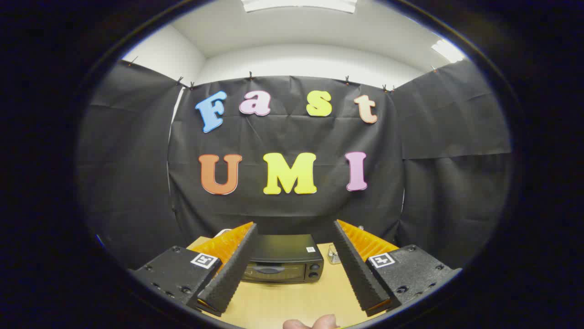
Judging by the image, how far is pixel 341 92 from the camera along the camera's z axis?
935 millimetres

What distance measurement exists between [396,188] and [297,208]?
73.9cm

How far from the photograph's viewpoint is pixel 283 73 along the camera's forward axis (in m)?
0.889

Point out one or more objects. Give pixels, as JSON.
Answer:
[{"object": "wooden table", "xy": [292, 301]}, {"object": "black toaster oven", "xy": [283, 258]}]

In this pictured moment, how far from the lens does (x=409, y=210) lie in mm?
791

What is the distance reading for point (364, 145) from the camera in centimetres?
91.8

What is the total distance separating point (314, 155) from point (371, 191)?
49.8cm

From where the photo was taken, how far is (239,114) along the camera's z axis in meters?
0.878

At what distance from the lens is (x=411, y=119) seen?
2.529 feet

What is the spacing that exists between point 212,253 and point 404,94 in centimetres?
137.2

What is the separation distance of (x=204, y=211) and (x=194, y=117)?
775mm

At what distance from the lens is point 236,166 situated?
858 millimetres

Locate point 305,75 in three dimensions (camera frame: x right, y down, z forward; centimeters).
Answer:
(7.3, -79.2, 90.0)

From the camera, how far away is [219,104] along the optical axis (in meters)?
0.851

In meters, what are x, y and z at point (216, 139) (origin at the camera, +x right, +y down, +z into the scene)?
(-0.528, -0.208, 0.849)
